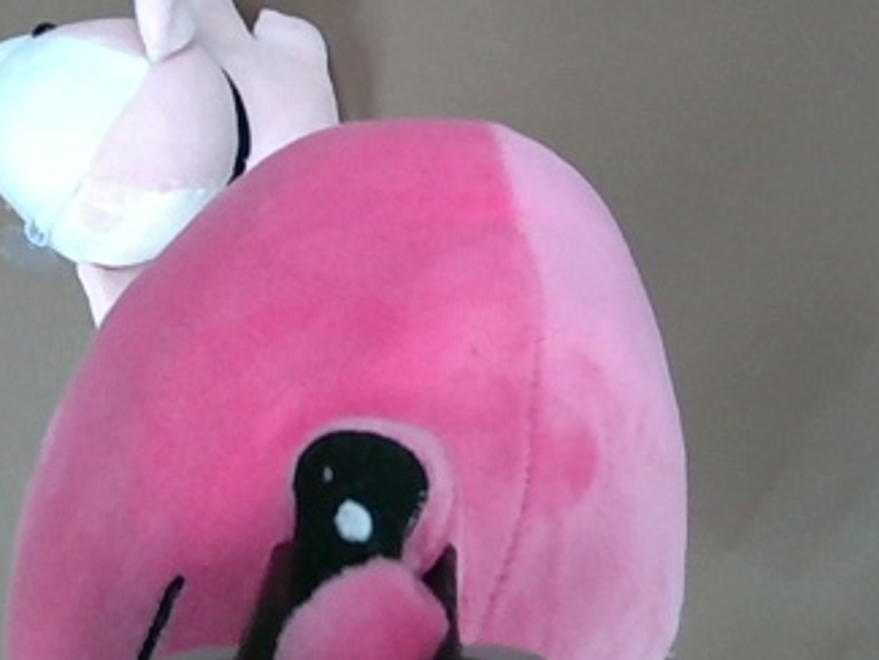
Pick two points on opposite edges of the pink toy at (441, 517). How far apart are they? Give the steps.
Actual size ≈ 13.4 cm
Opposite edges: (108, 312), (663, 654)
Size in the image = √((663 - 108)² + (654 - 312)²) = 652 px
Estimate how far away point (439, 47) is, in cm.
55.5
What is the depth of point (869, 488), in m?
0.640
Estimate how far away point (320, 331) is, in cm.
18.7
